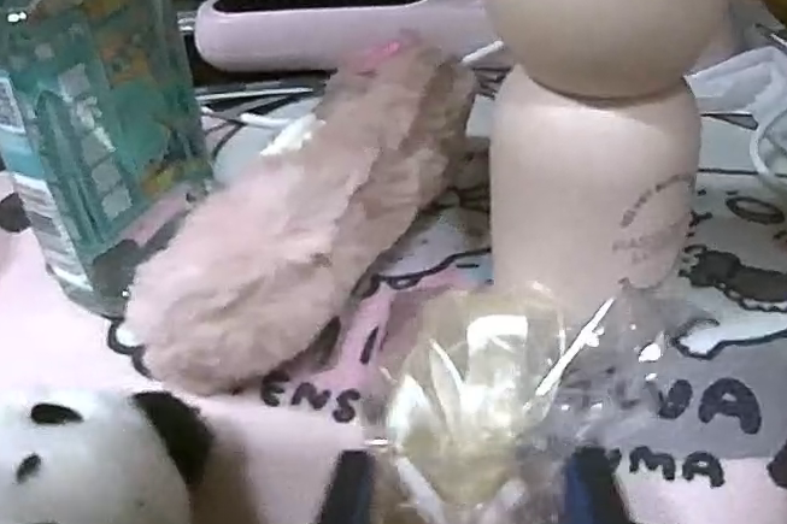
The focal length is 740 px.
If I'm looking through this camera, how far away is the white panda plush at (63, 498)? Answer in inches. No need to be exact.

~4 inches

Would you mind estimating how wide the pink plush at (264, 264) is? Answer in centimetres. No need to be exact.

~3 centimetres

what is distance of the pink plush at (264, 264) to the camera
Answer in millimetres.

~125 millimetres

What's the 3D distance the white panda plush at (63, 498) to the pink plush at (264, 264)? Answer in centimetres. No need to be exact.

~5 centimetres

